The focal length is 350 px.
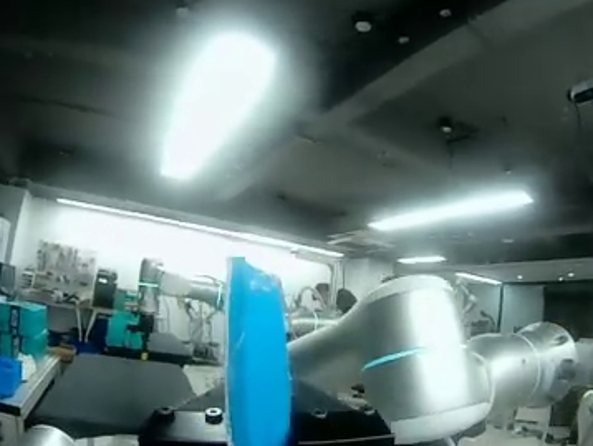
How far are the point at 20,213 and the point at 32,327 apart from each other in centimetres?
404.7

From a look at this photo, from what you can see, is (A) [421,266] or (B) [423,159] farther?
(A) [421,266]

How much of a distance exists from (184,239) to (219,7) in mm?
4071

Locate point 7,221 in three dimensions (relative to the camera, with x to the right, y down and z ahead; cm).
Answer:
(-432.7, -10.5, 394.9)

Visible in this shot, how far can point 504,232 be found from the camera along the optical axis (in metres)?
4.654

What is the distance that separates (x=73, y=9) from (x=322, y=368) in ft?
8.815

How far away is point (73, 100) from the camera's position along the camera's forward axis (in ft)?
9.527

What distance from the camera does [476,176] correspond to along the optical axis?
371.0 cm

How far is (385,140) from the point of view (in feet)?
10.046

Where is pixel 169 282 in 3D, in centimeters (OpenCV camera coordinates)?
(-46.9, 21.9, 122.7)

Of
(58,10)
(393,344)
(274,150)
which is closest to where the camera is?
(393,344)

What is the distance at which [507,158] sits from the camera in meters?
3.188

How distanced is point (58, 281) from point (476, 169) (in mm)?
5885

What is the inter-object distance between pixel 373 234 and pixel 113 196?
402.7 cm

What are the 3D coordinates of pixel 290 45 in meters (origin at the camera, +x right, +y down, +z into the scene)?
(-0.022, -1.228, 2.206)

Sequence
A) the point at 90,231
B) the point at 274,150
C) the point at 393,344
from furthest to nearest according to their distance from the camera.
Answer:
the point at 90,231 → the point at 274,150 → the point at 393,344

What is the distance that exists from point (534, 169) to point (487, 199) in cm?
100.6

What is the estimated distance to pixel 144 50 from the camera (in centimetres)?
221.6

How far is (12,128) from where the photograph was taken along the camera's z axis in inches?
132.39

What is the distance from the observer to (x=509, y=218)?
438.2 centimetres

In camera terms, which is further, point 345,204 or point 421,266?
point 421,266

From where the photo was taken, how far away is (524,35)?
164.5 centimetres

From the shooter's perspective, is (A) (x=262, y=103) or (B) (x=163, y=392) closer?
(B) (x=163, y=392)
